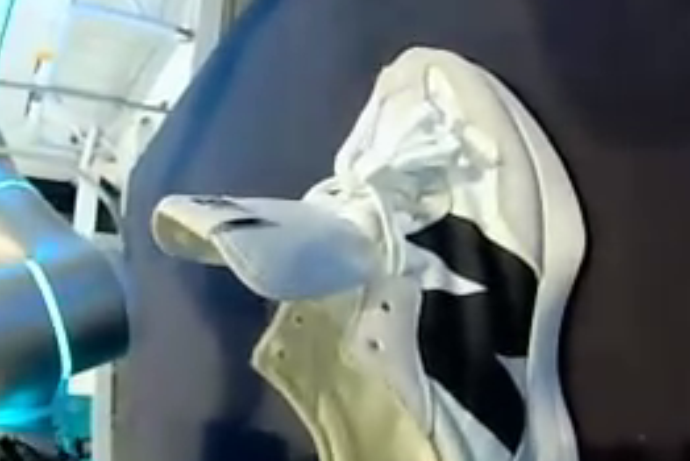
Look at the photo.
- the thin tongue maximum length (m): 0.083
